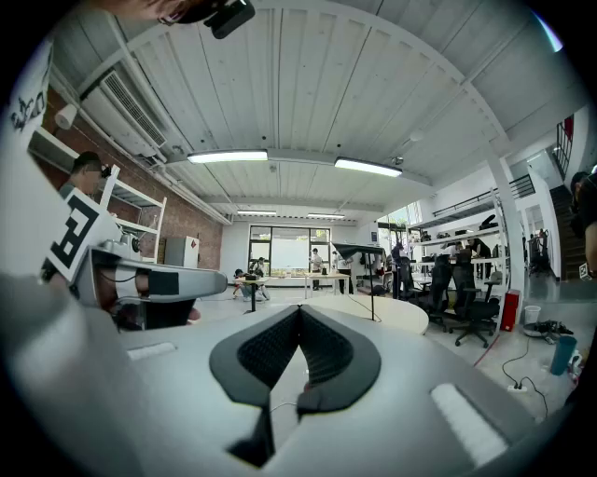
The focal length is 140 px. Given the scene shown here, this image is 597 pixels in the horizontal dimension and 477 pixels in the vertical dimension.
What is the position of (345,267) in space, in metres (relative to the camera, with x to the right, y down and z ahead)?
(1.114, 0.755, 3.484)

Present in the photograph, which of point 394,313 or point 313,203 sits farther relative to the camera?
point 313,203

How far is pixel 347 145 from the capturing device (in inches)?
65.25

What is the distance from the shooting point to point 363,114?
114.6cm

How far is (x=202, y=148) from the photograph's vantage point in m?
1.579

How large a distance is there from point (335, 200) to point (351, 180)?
0.959m

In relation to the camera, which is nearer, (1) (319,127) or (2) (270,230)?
(1) (319,127)

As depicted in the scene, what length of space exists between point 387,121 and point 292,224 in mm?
3733

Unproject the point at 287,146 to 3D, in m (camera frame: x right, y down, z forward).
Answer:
(-0.196, -1.256, 1.722)

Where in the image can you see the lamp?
[372,280]

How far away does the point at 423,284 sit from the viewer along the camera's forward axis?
5.776ft

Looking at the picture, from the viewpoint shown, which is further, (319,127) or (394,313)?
(319,127)

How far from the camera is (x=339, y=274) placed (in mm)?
3106

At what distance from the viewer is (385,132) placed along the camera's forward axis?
1.333 metres

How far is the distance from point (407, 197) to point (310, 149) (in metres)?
2.538

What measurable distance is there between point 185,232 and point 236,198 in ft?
4.770

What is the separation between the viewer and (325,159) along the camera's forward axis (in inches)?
70.62

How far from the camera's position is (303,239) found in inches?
179.58
